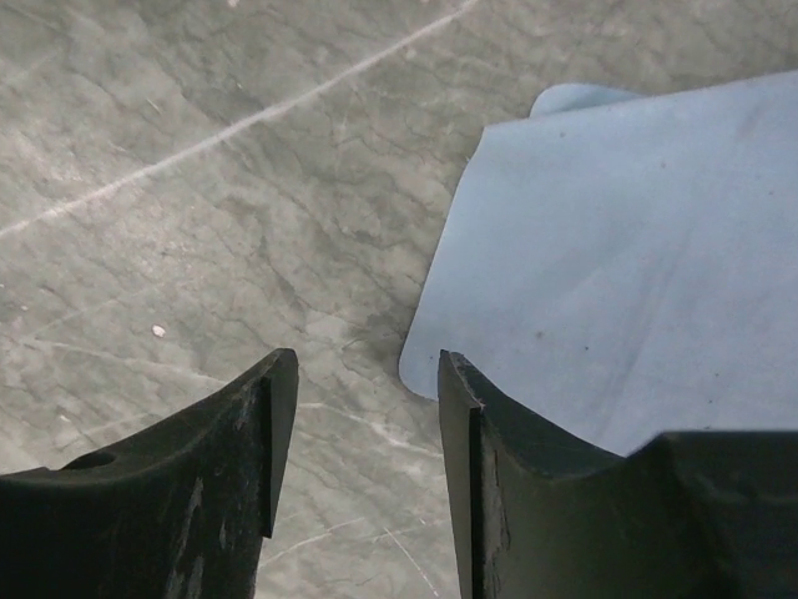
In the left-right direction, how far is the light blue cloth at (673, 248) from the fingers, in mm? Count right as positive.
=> 94
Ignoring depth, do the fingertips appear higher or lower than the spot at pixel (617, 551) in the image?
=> higher
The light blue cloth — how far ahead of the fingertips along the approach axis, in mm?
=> 37
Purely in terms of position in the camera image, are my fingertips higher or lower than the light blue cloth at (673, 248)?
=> lower
